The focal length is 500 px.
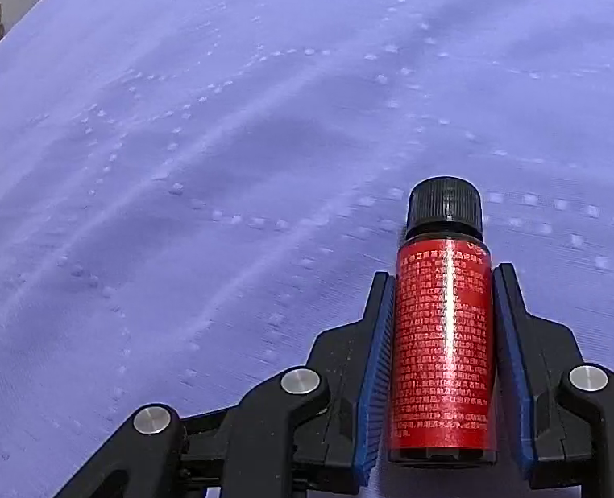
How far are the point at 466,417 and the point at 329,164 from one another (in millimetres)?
94

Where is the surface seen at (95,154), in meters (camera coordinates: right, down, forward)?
(-0.093, -0.036, 0.197)

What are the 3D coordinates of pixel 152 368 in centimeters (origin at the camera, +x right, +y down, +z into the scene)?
(-4.7, 3.6, 13.9)

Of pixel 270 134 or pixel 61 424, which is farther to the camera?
pixel 270 134

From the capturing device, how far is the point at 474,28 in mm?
174

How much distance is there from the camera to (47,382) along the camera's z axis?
14.7 cm

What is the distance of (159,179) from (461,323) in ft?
0.399

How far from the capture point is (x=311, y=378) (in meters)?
0.084

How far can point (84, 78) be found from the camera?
23.5 cm

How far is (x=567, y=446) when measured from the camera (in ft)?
0.205

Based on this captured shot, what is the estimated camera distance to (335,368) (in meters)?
0.089

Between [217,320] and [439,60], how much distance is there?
0.396 ft

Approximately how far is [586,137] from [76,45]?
0.278 m

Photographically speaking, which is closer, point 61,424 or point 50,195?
point 61,424

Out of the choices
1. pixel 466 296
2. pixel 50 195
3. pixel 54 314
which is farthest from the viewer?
pixel 50 195

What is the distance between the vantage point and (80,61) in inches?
9.77

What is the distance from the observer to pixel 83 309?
0.157 meters

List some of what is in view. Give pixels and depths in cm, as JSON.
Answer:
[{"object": "purple cloth", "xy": [194, 187], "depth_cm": 16.8}, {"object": "small red bottle", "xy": [444, 348], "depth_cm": 9.7}]
